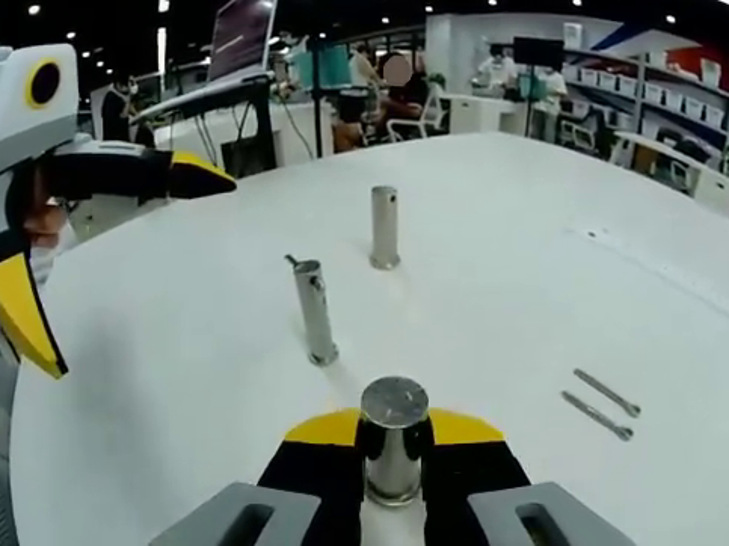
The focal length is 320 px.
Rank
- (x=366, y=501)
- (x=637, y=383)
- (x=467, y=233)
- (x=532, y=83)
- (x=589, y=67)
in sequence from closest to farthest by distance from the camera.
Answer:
1. (x=366, y=501)
2. (x=637, y=383)
3. (x=467, y=233)
4. (x=532, y=83)
5. (x=589, y=67)

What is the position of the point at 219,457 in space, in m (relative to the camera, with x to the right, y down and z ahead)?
(-0.072, 0.090, 0.126)

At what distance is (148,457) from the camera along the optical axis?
118 mm

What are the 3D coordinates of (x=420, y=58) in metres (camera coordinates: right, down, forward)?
(1.001, -4.013, 4.918)

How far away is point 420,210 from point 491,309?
177 millimetres

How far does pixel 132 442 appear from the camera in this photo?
0.405 ft

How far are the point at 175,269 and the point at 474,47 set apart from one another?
6135 millimetres

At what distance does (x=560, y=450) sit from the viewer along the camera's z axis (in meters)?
0.117

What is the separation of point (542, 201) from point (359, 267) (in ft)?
0.952

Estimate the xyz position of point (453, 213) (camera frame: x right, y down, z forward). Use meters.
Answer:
(0.100, -0.067, 0.346)

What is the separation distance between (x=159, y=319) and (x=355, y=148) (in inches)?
84.99

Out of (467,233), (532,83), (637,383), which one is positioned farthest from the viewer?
(532,83)

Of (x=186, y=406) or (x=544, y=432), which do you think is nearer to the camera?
(x=544, y=432)

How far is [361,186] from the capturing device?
42.9 cm

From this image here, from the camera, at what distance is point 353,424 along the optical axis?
9.5 centimetres

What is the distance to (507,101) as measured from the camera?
3.203 metres

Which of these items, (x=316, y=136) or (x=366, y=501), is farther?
(x=316, y=136)

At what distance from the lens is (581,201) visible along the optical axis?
386 mm

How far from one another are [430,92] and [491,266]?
2402mm

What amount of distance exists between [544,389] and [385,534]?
0.113m

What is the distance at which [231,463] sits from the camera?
0.406 ft

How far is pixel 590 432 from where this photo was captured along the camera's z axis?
121 millimetres

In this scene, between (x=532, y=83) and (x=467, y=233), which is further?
(x=532, y=83)
